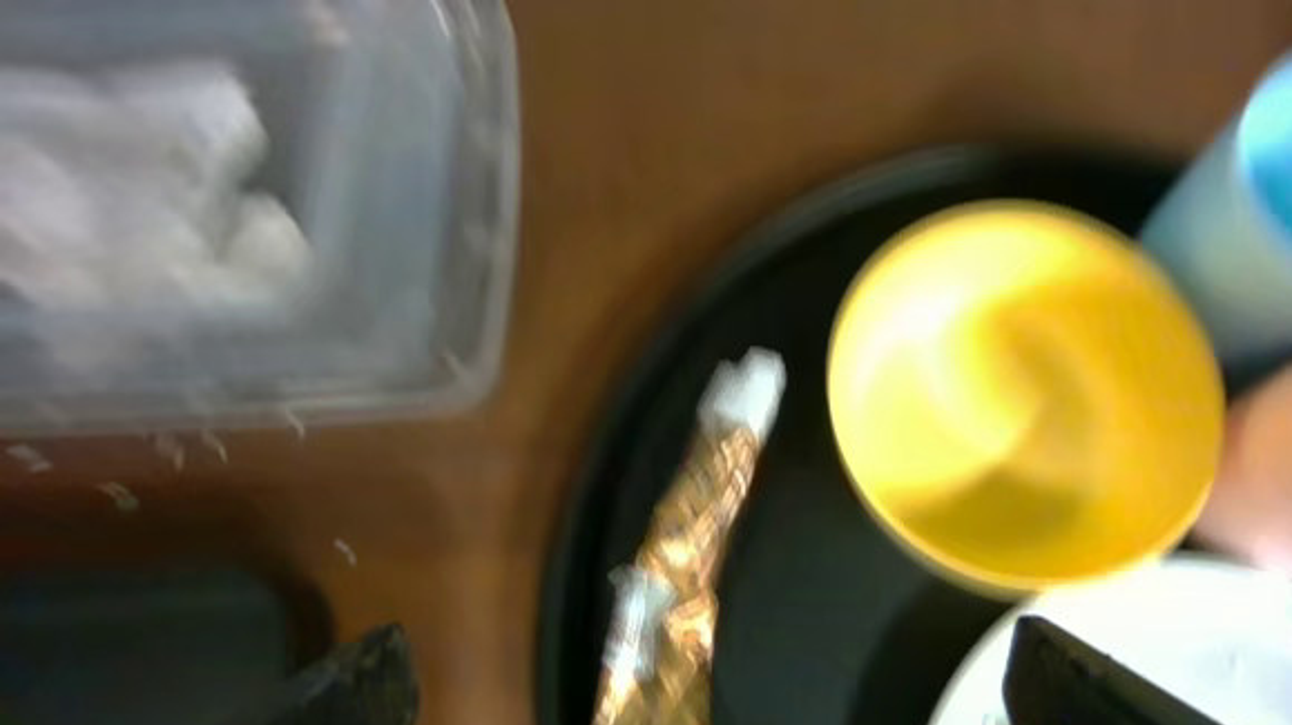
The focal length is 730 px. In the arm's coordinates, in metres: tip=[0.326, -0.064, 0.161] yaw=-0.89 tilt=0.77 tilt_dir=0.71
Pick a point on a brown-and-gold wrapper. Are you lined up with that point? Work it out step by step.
Brown-and-gold wrapper: at (681, 592)
Going straight down, the gripper lands at: (726, 646)
Gap right in the picture ≈ -0.014 m
Gap up in the picture ≈ 0.016 m
Picture right, in the arm's axes = (cos(yaw), sin(yaw)) = (cos(-0.89), sin(-0.89)) = (0.629, -0.777)
Picture up, in the arm's axes = (-sin(yaw), cos(yaw)) = (0.777, 0.629)
Move = gap right · picture right + gap up · picture up = -0.014 · (0.629, -0.777) + 0.016 · (0.777, 0.629) = (0.004, 0.021) m
Target = tip + move = (0.326, -0.064) + (0.004, 0.021) = (0.330, -0.043) m
Distance to move = √(0.004² + 0.021²) = 0.021 m
Lined up (within 0.02 m)? 0.021 ≥ 0.02, so no
